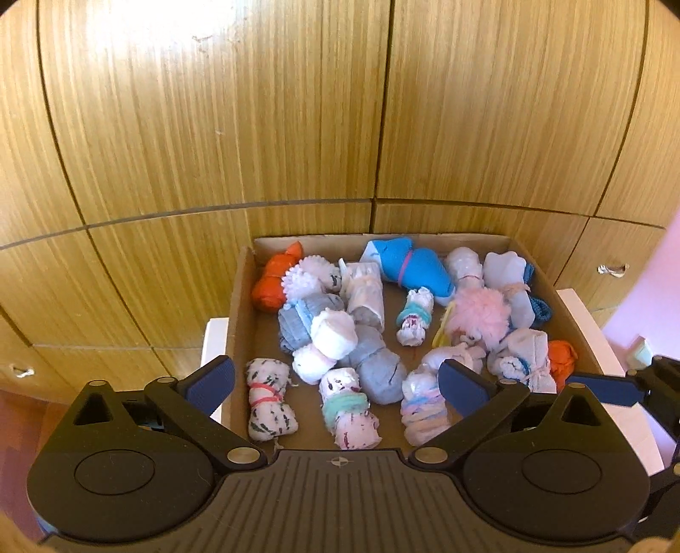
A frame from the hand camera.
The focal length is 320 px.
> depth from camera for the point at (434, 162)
It's about 26.3 centimeters away.
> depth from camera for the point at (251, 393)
It's about 22.9 centimeters away.
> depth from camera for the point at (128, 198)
It's about 23.1 centimeters away.
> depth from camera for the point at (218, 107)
It's about 19.8 centimeters away.
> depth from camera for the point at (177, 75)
It's about 17.0 centimeters away.
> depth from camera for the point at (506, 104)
It's about 22.1 centimeters away.
